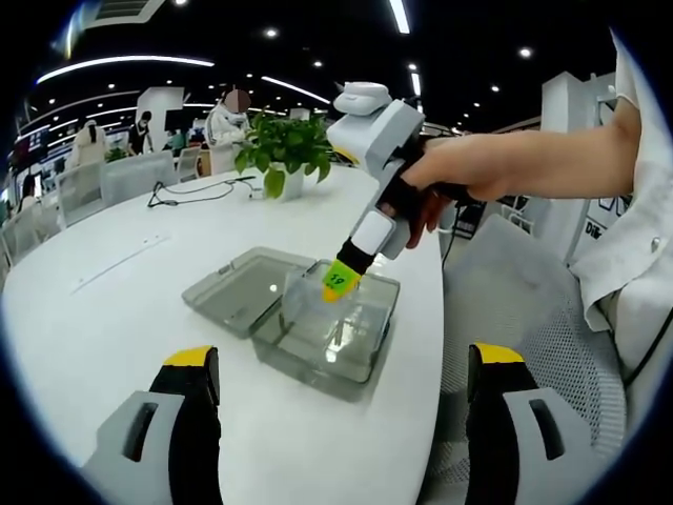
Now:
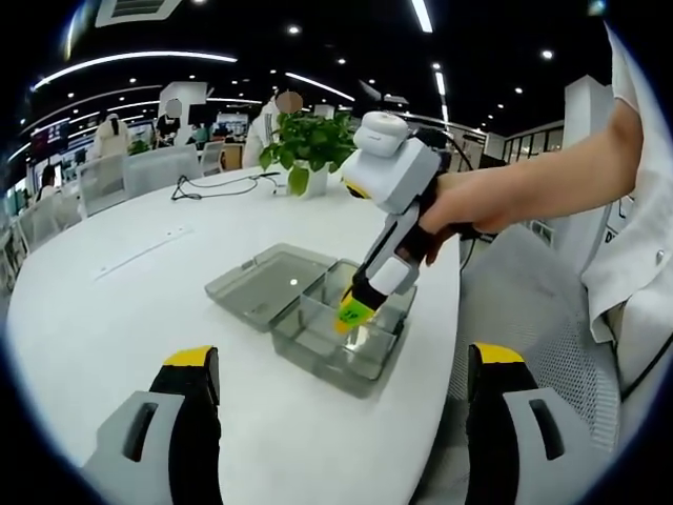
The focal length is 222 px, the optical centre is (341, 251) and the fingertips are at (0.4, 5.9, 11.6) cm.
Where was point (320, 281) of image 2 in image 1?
[299, 283]
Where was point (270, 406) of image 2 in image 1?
[257, 416]
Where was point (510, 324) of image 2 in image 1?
[498, 317]
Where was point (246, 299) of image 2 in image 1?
[224, 305]
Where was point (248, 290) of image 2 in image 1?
[226, 296]
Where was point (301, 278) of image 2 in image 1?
[280, 282]
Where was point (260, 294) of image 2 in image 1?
[238, 299]
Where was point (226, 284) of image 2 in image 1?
[204, 291]
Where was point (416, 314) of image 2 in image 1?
[401, 311]
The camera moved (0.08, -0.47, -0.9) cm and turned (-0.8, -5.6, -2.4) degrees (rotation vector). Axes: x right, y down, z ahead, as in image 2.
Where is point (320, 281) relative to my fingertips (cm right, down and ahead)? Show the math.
Same point in image 1: (299, 283)
Lens distortion: small
Without the rotation = (299, 283) rotated by (0.8, 5.6, 2.4) degrees = (320, 278)
Parallax in y = 278 - 281 = -3 px, too small to triangulate
Estimated depth ≈ 27.7 cm
Right of the camera = (x - centre x) × depth / focal length = (320 - 341) × 27.7 / 222 = -2.6 cm
Down from the camera = (y - centre y) × depth / focal length = (281 - 251) × 27.7 / 222 = 3.7 cm
From the fingertips = (right, down, depth) - fingertips = (-2.6, 3.7, 27.7) - (0.4, 5.9, 11.6) = (-3.0, -2.2, 16.1) cm
If I closed now, would that point be between the fingertips? no
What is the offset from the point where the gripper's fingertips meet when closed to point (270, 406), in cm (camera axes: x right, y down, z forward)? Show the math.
Same point in image 1: (257, 416)
Lens distortion: too large to triangulate
Estimated depth ≈ 16.0 cm
Right of the camera ≈ -6.5 cm
Down from the camera ≈ 14.3 cm
From the fingertips = (right, down, depth) - fingertips = (-6.5, 14.3, 16.0) - (0.4, 5.9, 11.6) = (-6.9, 8.4, 4.4) cm
If I closed now, would that point be between the fingertips? no
